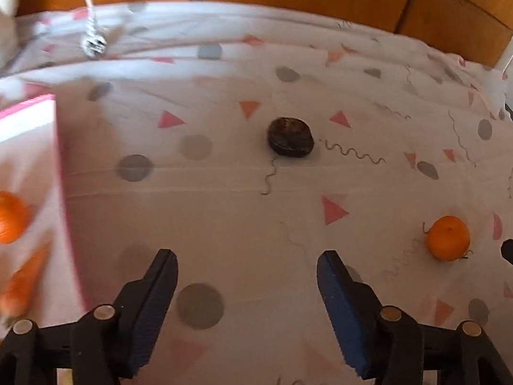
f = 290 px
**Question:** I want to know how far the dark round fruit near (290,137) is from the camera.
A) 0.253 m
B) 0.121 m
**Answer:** A

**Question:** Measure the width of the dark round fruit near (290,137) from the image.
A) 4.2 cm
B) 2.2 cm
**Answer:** A

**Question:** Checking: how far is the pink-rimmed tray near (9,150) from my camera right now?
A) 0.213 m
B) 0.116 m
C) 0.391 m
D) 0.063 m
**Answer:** A

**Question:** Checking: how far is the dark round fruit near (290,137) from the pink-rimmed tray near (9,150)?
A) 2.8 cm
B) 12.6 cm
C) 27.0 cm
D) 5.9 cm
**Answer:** C

